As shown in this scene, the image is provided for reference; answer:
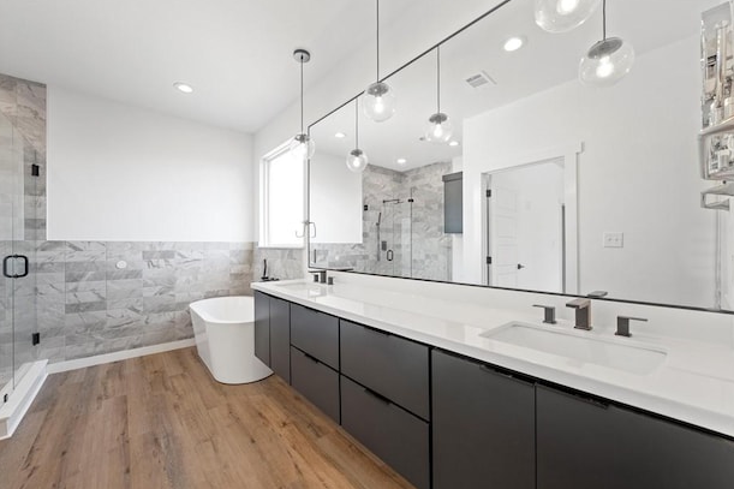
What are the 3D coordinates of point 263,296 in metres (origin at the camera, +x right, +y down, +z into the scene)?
(-0.87, 0.44, 2.43)

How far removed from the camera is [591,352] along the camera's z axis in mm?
1064

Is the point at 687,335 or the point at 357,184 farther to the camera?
the point at 357,184

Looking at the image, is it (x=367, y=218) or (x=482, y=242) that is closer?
(x=482, y=242)

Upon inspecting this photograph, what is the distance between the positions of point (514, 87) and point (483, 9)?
1.55ft

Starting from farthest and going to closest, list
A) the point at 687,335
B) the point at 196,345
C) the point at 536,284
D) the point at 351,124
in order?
the point at 196,345, the point at 351,124, the point at 536,284, the point at 687,335

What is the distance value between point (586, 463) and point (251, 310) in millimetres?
3610

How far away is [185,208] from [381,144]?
279 centimetres

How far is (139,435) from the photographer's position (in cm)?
186

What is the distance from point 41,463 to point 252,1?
3.04 m

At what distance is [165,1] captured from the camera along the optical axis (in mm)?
1886

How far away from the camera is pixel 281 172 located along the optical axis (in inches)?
150

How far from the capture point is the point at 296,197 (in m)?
3.28

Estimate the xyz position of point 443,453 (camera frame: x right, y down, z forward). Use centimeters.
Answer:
(28, 77, 106)

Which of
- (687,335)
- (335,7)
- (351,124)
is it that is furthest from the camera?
(351,124)

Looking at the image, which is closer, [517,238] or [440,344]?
[440,344]

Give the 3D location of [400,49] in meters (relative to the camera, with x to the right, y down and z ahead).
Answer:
(0.22, -1.29, 1.95)

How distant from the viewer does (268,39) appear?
7.31 feet

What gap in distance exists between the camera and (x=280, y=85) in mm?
2867

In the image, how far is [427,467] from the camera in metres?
1.12

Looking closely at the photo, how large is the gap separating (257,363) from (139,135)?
9.56ft

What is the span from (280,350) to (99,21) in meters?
2.66

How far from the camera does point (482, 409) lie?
3.10 feet
